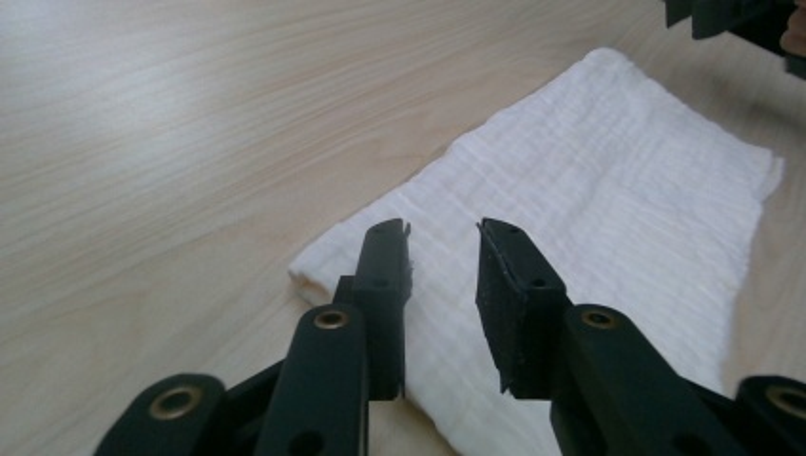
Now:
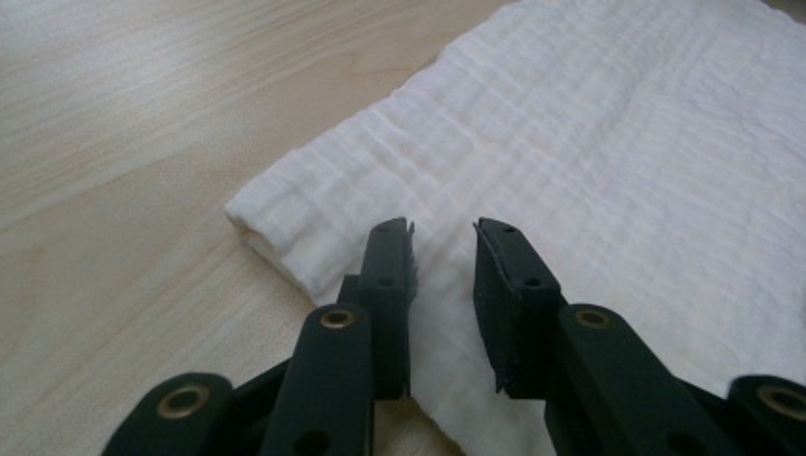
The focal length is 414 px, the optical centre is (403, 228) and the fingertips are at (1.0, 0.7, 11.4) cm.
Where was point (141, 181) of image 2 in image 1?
[216, 241]
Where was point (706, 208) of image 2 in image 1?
[649, 282]
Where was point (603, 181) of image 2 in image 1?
[572, 257]
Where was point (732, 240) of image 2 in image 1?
[667, 308]
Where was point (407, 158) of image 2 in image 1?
[425, 231]
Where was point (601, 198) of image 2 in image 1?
[571, 271]
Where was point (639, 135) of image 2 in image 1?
[601, 221]
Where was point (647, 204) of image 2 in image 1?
[604, 277]
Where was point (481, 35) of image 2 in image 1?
[481, 135]
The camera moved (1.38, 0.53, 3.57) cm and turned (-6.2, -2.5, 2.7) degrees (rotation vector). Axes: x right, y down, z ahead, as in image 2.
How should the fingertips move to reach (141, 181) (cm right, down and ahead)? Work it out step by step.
Same point in image 1: (216, 241)
Lens distortion: small
Corrected for the turn = (216, 241) rotated by (6.2, 2.5, -2.7) degrees = (237, 205)
Parallax in x = 237 − 141 = 96 px
Pixels from centre = 237 − 403 = -166 px
Depth = (focal length × move right − pixels from centre × move ahead) ÷ parallax = (414 × 1.38 − (-166) × 3.57) ÷ 96 = (571.32 − (-592.62)) ÷ 96 = 1163.94 ÷ 96 = 12.1 cm
Right of the camera = (x − centre x) × depth ÷ focal length = (141 − 403) × 12.1 ÷ 414 = -7.7 cm
Down from the camera = (y − centre y) × depth ÷ focal length = (181 − 228) × 12.1 ÷ 414 = -1.4 cm
Offset = (right, down, depth) − fingertips = (-7.7, -1.4, 12.1) − (1.0, 0.7, 11.4) = (-8.7, -2.1, 0.7) cm
Between the fingers? no
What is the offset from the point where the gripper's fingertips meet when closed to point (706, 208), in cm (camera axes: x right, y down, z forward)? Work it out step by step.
Same point in image 1: (649, 282)
Lens distortion: small
Corrected for the turn = (649, 282) rotated by (6.2, 2.5, -2.7) degrees = (674, 225)
Parallax in x = 674 − 706 = -32 px
Pixels from centre = 674 − 403 = 271 px
Depth = (focal length × move right − pixels from centre × move ahead) ÷ parallax = (414 × 1.38 − 271 × 3.57) ÷ (-32) = (571.32 − 967.47) ÷ (-32) = -396.15 ÷ (-32) = 12.4 cm
Right of the camera = (x − centre x) × depth ÷ focal length = (706 − 403) × 12.4 ÷ 414 = 9.1 cm
Down from the camera = (y − centre y) × depth ÷ focal length = (208 − 228) × 12.4 ÷ 414 = -0.6 cm
Offset = (right, down, depth) − fingertips = (9.1, -0.6, 12.4) − (1.0, 0.7, 11.4) = (8.1, -1.3, 1.0) cm
Between the fingers? no
